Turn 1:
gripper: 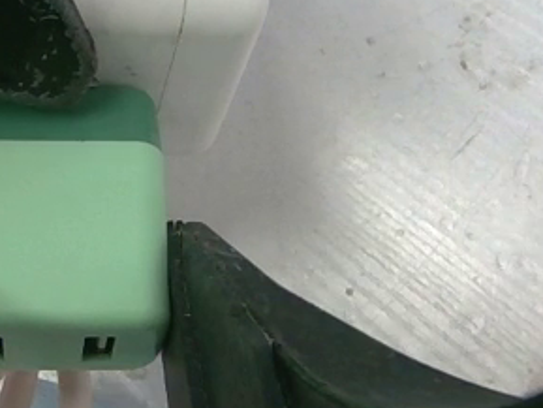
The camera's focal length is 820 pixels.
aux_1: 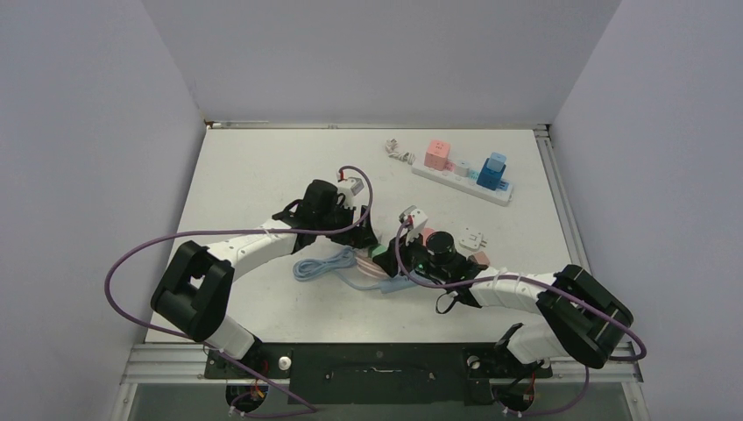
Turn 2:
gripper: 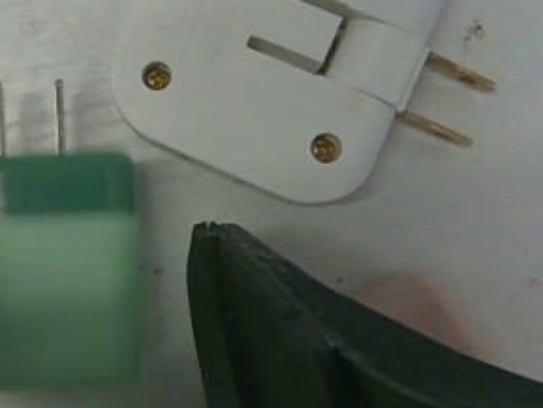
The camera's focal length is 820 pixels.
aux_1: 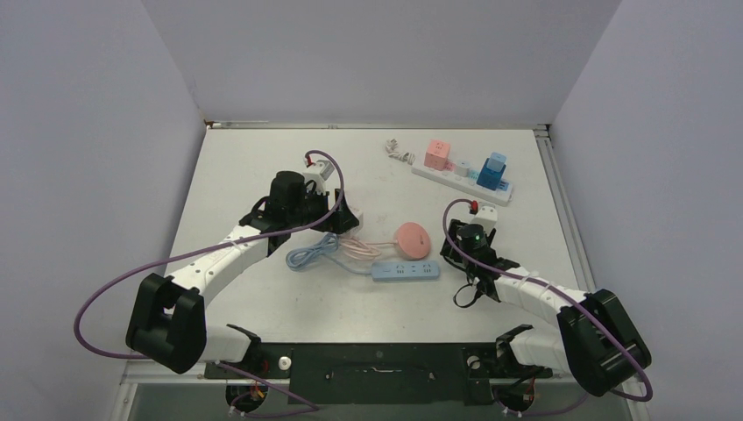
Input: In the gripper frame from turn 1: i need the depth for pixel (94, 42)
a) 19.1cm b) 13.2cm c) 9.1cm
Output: b
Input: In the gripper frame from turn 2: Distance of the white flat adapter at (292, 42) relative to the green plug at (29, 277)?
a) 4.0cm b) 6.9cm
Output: b
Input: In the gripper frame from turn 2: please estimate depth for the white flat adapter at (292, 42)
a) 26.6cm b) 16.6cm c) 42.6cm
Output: b
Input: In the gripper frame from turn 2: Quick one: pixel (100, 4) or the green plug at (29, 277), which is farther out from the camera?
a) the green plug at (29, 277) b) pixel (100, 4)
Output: b
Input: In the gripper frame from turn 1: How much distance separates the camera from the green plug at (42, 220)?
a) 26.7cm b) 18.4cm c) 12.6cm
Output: c
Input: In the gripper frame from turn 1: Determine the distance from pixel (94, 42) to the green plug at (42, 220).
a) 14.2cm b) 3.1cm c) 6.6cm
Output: b
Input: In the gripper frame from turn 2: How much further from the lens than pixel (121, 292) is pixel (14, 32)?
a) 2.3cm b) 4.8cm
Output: a
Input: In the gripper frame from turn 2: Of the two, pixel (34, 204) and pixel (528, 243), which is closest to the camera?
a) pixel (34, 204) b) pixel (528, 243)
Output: a
